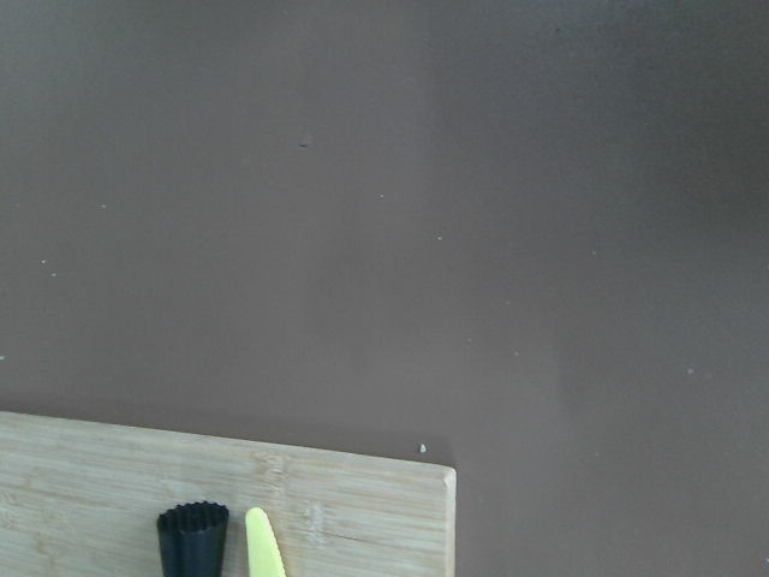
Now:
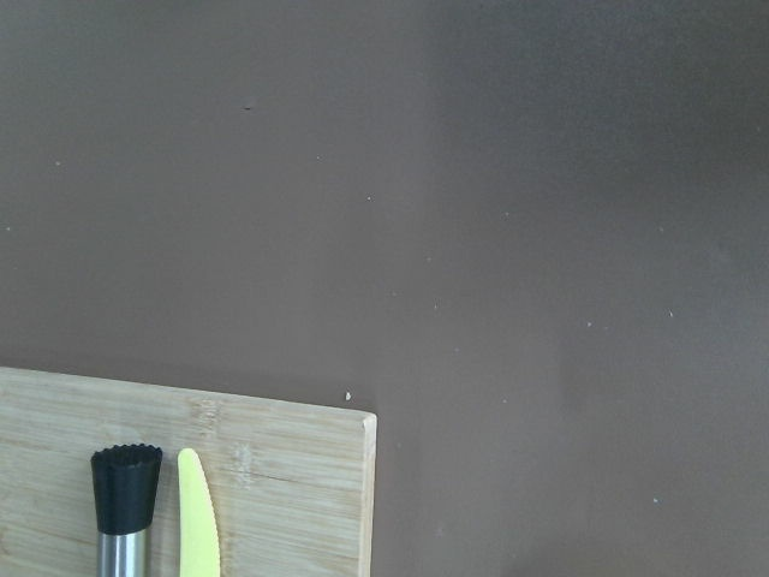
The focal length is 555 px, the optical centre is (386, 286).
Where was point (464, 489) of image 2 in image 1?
[553, 548]
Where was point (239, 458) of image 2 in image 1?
[310, 517]
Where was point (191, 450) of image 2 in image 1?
[259, 509]
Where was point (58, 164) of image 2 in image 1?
[103, 206]
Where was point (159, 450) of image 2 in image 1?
[224, 508]
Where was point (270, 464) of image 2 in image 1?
[344, 524]
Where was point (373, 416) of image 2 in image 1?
[452, 471]
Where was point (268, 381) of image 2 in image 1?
[335, 432]
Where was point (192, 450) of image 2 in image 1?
[260, 509]
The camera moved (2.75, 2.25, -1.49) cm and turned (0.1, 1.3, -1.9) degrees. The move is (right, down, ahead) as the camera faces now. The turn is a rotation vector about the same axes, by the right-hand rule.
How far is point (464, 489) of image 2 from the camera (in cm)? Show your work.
Match in image 1: (553, 548)
Lens distortion: small
Without the rotation = (553, 548) rotated by (-0.1, -1.3, 1.9) degrees = (531, 553)
Shift in x = 531 − 464 = 67 px
Pixels from centre = 531 − 386 = 145 px
Depth = (focal length × move right − pixels from centre × move ahead) / shift = (555 × 2.75 − 145 × (-1.49)) / 67 = (1526.25 − (-216.05)) / 67 = 1742.3 / 67 = 26.0 cm
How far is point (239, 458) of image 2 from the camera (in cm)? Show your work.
Match in image 1: (310, 517)
Lens distortion: small
Without the rotation = (310, 517) rotated by (-0.1, -1.3, 1.9) degrees = (289, 516)
Shift in y = 516 − 458 = 58 px
Pixels from centre = 516 − 286 = 230 px
Depth = (focal length × move down − pixels from centre × move ahead) / shift = (555 × 2.25 − 230 × (-1.49)) / 58 = (1248.75 − (-342.7)) / 58 = 1591.45 / 58 = 27.4 cm
